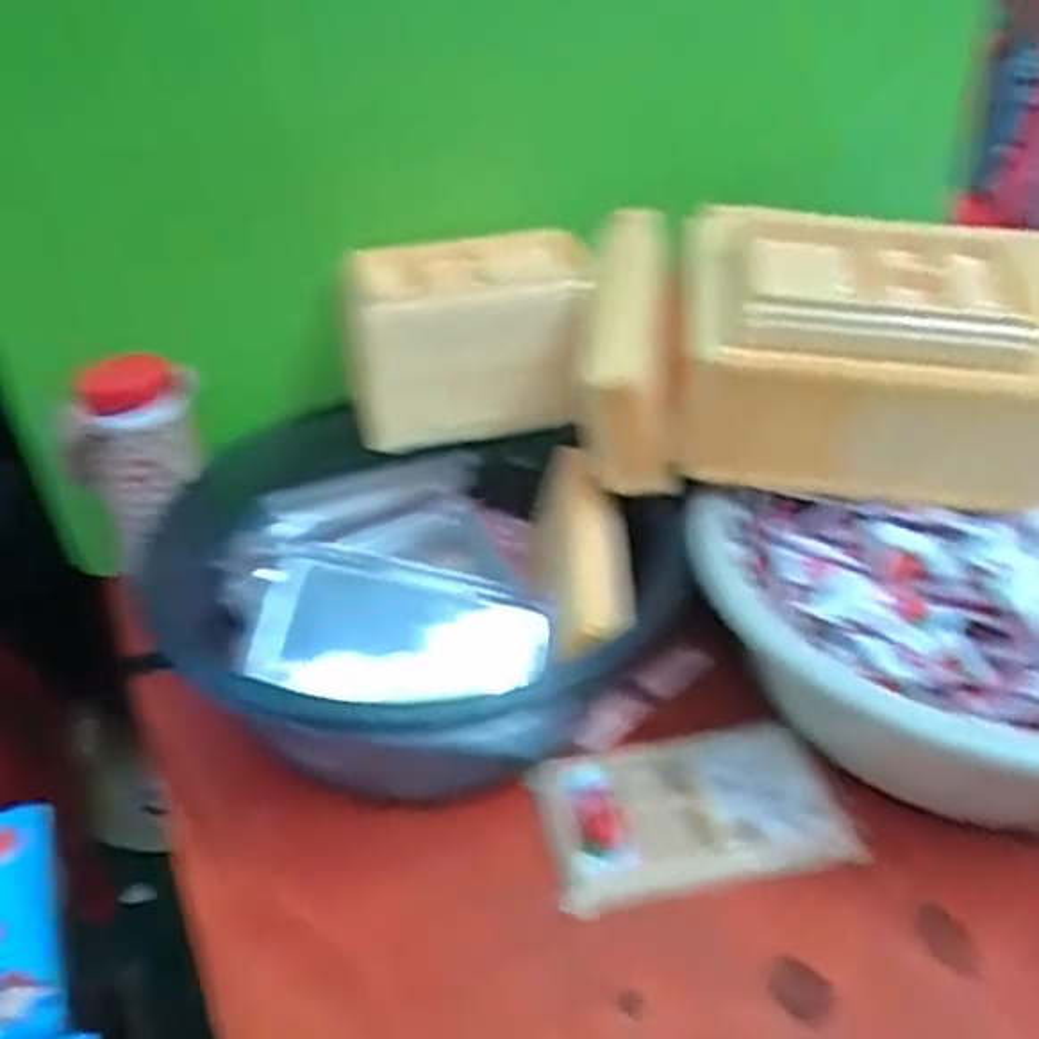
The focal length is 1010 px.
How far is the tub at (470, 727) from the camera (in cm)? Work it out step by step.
Opposite edges: (137, 594), (690, 594)
True size ~ 29.0 cm
Size in pixels = 690 - 137 = 553 px
Depth = focal length * true size / size in pixels = 1010 * 29.0 / 553 = 53.0 cm
